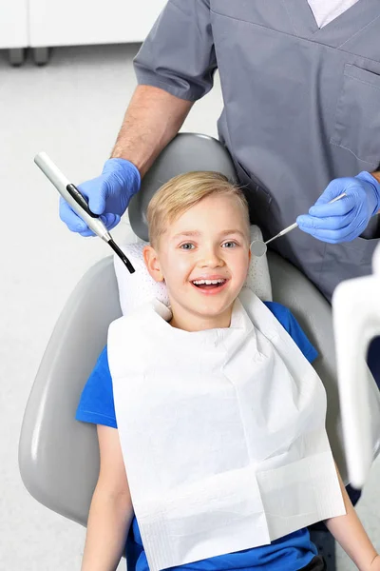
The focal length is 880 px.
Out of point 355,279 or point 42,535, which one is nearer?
point 355,279

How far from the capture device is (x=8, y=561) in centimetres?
188

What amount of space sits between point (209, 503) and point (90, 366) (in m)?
0.32

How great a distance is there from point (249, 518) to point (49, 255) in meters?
1.43

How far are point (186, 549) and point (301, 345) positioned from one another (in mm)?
436

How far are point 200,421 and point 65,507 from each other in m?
0.26

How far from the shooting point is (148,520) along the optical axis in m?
1.40

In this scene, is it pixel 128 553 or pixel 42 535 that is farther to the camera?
pixel 42 535

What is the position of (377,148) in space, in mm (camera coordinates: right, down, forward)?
(317, -231, 1487)

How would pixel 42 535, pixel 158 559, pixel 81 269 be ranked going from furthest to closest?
pixel 81 269 > pixel 42 535 > pixel 158 559

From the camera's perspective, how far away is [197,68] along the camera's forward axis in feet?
5.52

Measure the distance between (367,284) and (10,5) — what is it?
2.30 m

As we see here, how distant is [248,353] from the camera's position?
1.51m

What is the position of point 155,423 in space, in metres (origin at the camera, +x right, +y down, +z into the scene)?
(-0.06, 0.23, 1.44)

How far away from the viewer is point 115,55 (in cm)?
373

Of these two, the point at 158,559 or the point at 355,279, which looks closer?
the point at 158,559

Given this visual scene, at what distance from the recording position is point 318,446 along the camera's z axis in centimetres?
149

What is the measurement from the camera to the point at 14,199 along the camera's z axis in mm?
2842

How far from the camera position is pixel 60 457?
4.68 feet

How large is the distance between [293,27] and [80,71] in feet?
7.20

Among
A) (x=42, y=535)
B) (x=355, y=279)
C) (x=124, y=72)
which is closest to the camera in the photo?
(x=355, y=279)

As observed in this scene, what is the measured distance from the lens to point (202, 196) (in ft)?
5.00

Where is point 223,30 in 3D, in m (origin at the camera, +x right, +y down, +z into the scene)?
(0.06, -0.46, 1.58)
